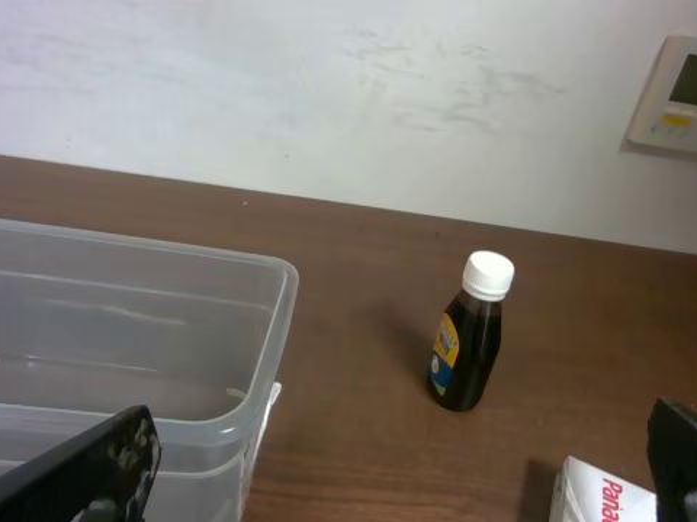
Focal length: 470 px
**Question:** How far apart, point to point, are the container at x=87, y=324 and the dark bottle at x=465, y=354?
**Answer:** Around 24.3cm

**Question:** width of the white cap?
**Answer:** Around 2.9cm

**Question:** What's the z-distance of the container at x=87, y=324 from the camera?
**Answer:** Around 29.6cm

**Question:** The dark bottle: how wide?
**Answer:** Around 4.0cm

